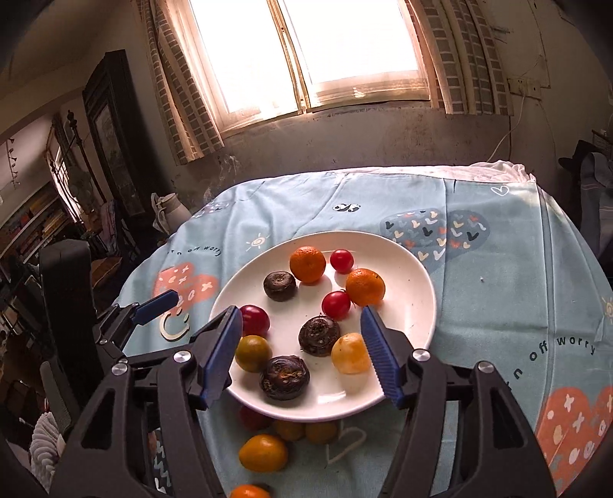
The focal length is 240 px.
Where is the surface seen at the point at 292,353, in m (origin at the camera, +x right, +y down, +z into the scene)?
(-0.011, 0.109, 0.233)

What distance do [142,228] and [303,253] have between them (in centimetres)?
173.5

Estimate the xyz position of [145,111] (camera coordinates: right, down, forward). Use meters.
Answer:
(-1.062, -0.927, 1.103)

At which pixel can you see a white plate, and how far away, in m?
[418,276], 0.238 m

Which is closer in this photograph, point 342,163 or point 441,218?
point 441,218

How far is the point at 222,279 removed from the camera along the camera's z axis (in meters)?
0.337

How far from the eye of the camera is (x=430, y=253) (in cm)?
27.4

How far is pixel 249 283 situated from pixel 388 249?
0.191m

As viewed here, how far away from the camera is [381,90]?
75.6 centimetres

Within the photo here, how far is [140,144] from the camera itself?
117.5 cm

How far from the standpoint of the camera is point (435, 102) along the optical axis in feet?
2.082

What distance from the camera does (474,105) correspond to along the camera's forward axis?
20.41 inches

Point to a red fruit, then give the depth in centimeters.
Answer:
[255,418], 16.9 centimeters

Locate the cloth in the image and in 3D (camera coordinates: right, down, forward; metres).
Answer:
(498, 307), at (0.209, 0.061, 0.183)

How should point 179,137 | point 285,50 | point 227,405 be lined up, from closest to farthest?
point 227,405
point 285,50
point 179,137

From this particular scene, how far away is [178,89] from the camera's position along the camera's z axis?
0.857 metres

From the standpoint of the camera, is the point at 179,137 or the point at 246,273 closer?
the point at 246,273

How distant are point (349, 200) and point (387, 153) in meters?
0.623

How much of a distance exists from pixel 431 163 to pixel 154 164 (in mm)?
1673

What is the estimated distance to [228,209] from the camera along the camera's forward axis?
1.946 ft
